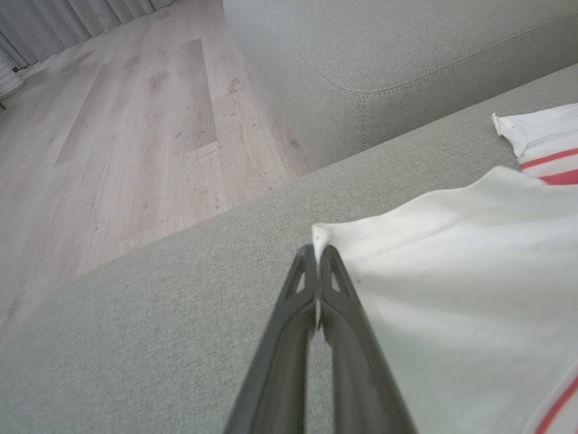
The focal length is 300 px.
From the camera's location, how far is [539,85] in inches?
10.58

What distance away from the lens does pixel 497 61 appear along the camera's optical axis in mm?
379

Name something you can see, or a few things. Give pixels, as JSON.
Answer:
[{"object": "sleeve", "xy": [472, 290]}]

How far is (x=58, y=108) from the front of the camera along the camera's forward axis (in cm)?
176.8

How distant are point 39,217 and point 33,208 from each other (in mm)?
91

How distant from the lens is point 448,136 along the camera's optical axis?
0.804 feet

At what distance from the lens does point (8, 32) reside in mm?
2632

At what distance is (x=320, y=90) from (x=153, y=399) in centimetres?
43.4

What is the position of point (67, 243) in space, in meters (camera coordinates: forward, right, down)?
(0.935, -0.671, 0.080)

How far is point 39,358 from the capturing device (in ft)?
0.77

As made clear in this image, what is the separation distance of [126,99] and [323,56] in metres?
1.42

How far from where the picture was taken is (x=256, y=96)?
116.8 cm

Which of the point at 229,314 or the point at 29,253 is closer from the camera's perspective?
the point at 229,314

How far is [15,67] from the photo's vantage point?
2.80 meters

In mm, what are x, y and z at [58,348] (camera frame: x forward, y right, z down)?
(231, -177, 102)

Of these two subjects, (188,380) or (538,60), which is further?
(538,60)

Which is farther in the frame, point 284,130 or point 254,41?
point 284,130

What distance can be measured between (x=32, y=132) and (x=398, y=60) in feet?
6.46
